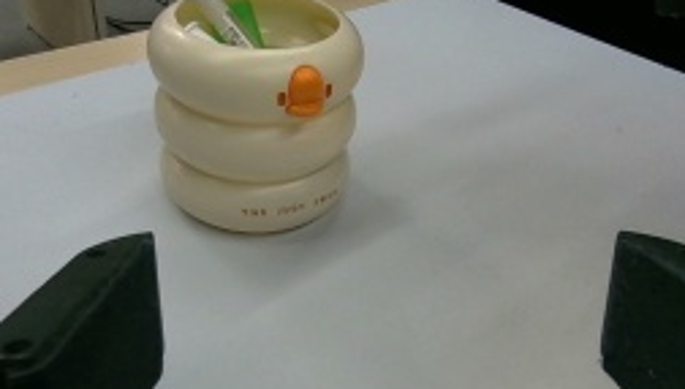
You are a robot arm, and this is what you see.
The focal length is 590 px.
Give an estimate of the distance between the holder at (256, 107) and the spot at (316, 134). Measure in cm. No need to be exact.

Roughly 3 centimeters.

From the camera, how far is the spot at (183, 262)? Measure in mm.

It's about 282 millimeters away.

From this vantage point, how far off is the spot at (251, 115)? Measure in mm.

255 millimeters, roughly.

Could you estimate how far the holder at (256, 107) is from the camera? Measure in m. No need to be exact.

0.25 meters from the camera.

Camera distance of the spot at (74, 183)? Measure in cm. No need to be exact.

The spot at (74, 183) sits about 32 centimeters away.

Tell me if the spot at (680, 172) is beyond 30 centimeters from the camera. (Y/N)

Y

